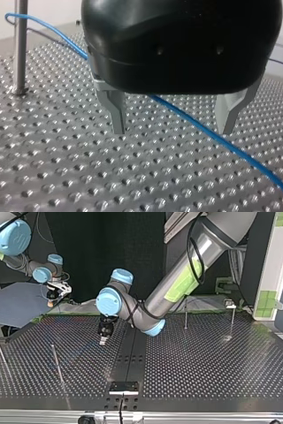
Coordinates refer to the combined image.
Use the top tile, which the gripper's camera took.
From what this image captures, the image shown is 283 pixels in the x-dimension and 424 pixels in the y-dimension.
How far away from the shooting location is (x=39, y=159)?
0.22 m

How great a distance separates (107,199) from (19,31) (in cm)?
19.2

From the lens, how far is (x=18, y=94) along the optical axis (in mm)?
305

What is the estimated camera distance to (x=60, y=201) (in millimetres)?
185

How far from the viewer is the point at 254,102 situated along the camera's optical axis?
1.539 feet

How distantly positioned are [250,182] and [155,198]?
10.4 centimetres

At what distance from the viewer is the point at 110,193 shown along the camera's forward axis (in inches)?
7.98

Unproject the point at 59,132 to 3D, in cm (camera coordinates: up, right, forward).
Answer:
(-2.6, -7.7, 25.8)

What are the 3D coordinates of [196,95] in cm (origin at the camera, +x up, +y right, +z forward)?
(1.6, 8.9, 43.1)

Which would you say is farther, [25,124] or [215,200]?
[25,124]

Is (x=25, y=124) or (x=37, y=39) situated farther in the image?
(x=37, y=39)

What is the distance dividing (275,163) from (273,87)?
0.34 metres

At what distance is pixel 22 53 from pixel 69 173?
14.9cm

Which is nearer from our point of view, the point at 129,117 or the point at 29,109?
the point at 29,109

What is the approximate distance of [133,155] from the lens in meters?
0.26

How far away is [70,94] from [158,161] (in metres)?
0.15

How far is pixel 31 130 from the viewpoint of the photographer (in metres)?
0.25

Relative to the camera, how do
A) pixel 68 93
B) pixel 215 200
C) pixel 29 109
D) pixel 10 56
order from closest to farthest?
pixel 215 200, pixel 29 109, pixel 68 93, pixel 10 56

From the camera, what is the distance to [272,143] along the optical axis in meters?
0.34

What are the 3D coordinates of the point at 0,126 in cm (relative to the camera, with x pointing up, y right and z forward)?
(-1.9, -12.6, 24.7)

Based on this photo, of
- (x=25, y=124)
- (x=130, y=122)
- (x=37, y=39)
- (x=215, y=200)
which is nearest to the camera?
(x=215, y=200)

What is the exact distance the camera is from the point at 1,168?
0.20 metres

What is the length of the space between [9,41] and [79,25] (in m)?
0.27
